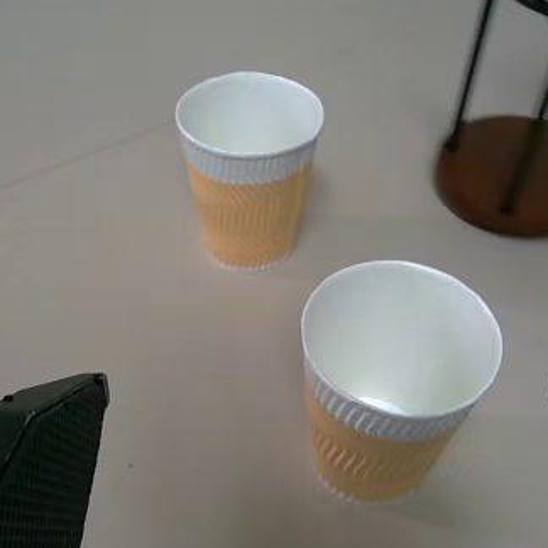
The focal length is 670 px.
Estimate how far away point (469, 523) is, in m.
0.288
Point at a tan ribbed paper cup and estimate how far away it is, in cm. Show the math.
Position in the image: (401, 342)
Endpoints: (398, 262), (409, 492)
Apparent size = sqrt((409 - 398)**2 + (492 - 262)**2) = 230 px
Physical size ~ 9.1 cm
Distance from the camera = focal length * physical size / apparent size = 670 * 9.1 / 230 = 26.5 cm
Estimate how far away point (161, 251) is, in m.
0.389
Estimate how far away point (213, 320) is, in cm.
35.9
